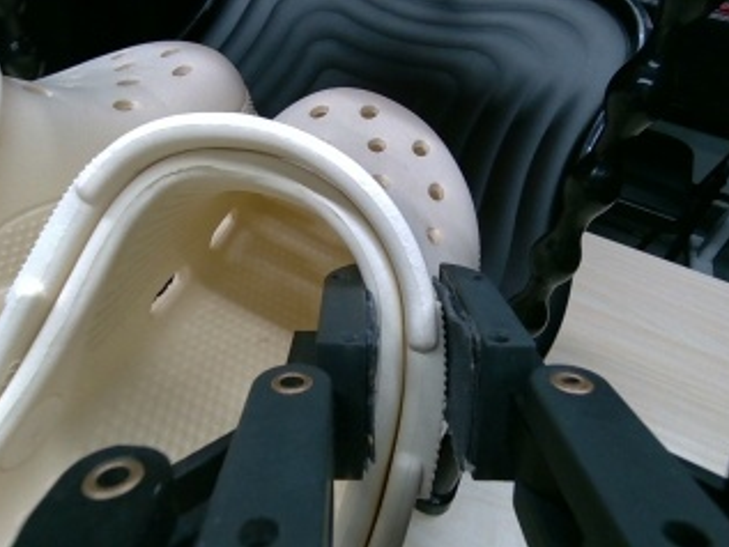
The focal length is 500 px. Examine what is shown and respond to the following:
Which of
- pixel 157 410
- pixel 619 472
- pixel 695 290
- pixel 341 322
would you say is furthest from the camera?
pixel 695 290

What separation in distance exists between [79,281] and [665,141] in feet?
4.958

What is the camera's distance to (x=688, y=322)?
433 mm

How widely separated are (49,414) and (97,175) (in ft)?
0.186

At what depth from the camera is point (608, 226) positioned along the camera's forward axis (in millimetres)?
1200

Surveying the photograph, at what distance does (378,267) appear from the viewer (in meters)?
0.097

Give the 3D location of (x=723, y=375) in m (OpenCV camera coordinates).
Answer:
(0.280, 0.080, 0.389)

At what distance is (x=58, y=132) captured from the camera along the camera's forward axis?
154 mm

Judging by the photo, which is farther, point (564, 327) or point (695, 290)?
point (695, 290)

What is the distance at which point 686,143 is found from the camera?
52.06 inches

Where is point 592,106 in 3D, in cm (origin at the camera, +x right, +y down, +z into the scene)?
(13.1, -9.6, 28.7)

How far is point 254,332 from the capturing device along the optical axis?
0.574 ft

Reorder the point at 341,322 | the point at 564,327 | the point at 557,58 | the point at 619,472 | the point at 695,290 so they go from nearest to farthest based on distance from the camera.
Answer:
1. the point at 619,472
2. the point at 341,322
3. the point at 557,58
4. the point at 564,327
5. the point at 695,290

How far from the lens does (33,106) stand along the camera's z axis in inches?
5.81

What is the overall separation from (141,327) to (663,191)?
1237 millimetres

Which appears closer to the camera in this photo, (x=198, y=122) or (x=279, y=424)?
(x=279, y=424)

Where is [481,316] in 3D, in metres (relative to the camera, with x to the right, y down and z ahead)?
(0.020, 0.007, 0.086)

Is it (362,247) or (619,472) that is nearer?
(619,472)

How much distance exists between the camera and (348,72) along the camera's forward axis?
1.001 feet

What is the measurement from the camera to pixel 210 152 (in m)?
0.103

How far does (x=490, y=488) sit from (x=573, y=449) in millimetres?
257

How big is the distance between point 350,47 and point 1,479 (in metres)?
0.287

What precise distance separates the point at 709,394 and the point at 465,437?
1.253 feet
